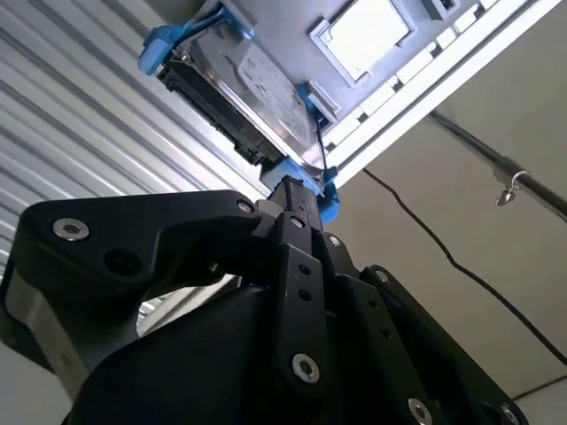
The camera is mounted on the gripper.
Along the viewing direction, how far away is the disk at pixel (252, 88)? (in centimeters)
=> 18.6 cm from the camera.
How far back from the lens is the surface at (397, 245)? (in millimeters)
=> That's 1458 mm.
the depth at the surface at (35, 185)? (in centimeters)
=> The depth is 35.1 cm.
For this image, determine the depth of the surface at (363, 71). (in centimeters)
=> 27.7 cm or so.
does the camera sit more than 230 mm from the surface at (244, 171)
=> yes
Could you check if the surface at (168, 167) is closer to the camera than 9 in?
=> no
